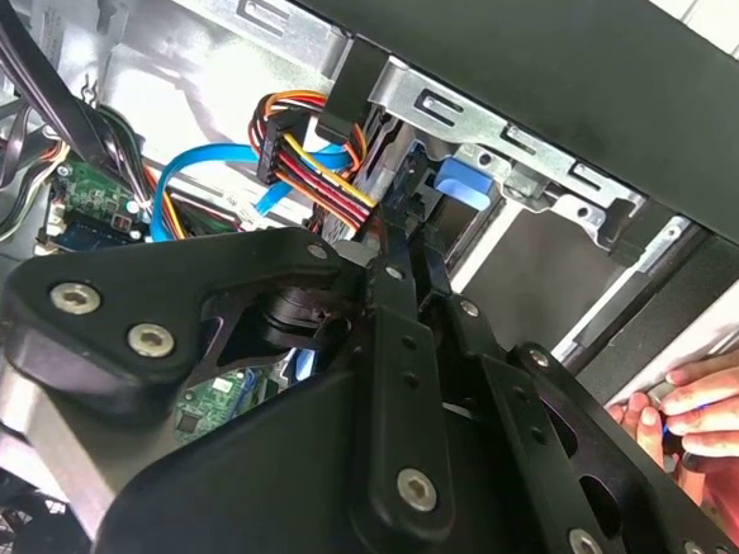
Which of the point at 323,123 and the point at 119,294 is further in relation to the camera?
the point at 323,123

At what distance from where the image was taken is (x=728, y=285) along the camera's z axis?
0.487 feet

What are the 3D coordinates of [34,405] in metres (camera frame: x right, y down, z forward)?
(-0.047, 0.018, 0.069)

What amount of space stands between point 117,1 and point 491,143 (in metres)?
0.179

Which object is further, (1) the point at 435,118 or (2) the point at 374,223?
(2) the point at 374,223

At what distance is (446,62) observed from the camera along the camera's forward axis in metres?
0.115

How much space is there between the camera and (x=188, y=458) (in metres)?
0.064

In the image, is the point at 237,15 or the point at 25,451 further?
the point at 237,15

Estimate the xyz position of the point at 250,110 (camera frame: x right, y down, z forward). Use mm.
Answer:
(-70, -97, 292)

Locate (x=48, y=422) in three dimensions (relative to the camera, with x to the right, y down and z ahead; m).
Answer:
(-0.044, 0.020, 0.068)

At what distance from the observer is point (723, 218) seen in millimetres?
137

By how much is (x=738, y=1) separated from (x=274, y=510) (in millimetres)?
344

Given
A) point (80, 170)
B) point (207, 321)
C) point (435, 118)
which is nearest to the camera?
point (207, 321)

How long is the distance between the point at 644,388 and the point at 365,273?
0.386m

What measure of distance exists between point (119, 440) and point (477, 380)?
6.6 centimetres

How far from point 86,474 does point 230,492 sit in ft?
0.065

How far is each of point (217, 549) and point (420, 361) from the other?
0.046m

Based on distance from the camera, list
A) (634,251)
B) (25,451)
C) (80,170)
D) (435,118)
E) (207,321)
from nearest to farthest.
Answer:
(25,451), (207,321), (435,118), (634,251), (80,170)

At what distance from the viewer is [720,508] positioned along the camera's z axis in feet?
1.883

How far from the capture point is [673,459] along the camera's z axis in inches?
16.15

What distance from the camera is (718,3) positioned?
26.8 centimetres

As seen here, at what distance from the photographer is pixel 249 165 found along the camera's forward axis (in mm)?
307

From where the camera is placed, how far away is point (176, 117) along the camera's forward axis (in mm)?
293
